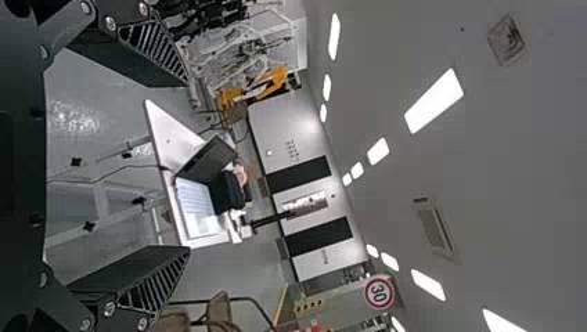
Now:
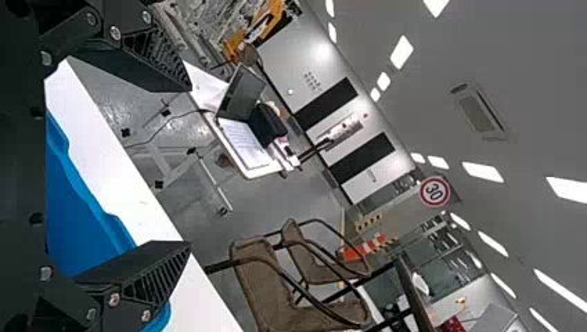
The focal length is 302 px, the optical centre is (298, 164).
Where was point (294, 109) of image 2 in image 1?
[268, 170]
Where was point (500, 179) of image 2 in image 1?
[443, 296]
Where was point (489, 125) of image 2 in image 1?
[440, 241]
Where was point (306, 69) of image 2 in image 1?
[290, 138]
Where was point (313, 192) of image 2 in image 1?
[262, 259]
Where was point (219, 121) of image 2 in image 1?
[176, 181]
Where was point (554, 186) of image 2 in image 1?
[488, 319]
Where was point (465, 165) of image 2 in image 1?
[413, 272]
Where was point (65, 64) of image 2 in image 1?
hidden
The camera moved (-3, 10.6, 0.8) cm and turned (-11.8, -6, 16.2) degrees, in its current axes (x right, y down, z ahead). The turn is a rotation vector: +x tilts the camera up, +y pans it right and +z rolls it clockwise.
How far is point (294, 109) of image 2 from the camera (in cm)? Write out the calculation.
Match in image 1: (268, 170)
Lens distortion: small
Corrected for the turn = (268, 170) rotated by (11.8, 6, -16.2) degrees = (293, 112)
Disparity in y = 112 - 109 = 3 px, too small to triangulate
Depth by eye ≈ 900.1 cm
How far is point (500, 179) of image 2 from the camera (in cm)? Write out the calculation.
Match in image 1: (443, 296)
Lens distortion: small
Corrected for the turn = (443, 296) rotated by (11.8, 6, -16.2) degrees = (498, 184)
Disparity in y = 184 - 179 = 5 px, too small to triangulate
Depth by eye ≈ 449.6 cm
